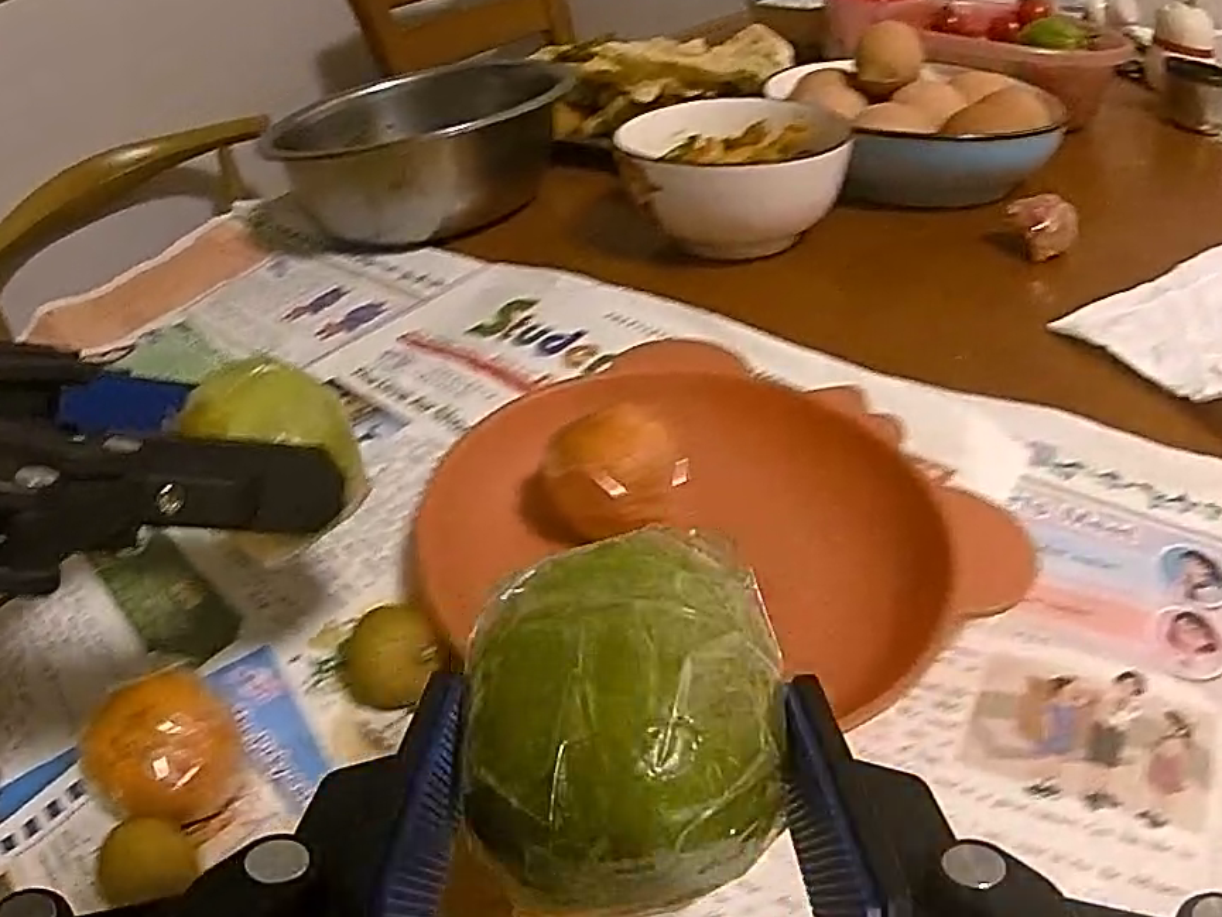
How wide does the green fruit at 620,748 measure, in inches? Something like 1.6 in.
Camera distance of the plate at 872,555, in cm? The depth is 23.4 cm.
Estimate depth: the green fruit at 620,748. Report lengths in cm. That's 9.9 cm.
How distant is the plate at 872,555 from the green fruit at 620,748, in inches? approx 6.0 in
